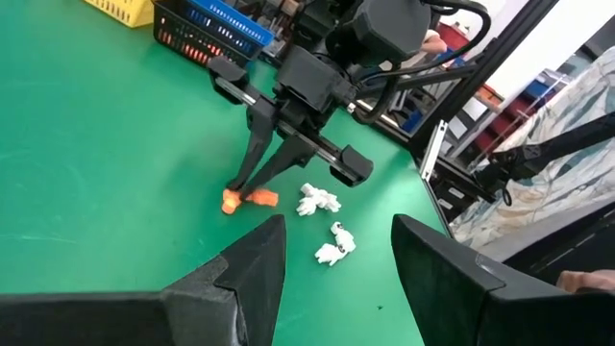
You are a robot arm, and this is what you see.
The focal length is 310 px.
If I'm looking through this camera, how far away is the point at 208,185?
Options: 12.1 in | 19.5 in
12.1 in
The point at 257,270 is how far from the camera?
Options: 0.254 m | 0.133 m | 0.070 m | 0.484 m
0.070 m
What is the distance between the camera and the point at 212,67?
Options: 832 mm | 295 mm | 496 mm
295 mm
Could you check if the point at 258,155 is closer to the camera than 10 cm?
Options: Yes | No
No
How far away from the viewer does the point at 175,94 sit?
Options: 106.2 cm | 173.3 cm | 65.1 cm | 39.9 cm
39.9 cm
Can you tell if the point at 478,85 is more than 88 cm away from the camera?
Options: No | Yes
No
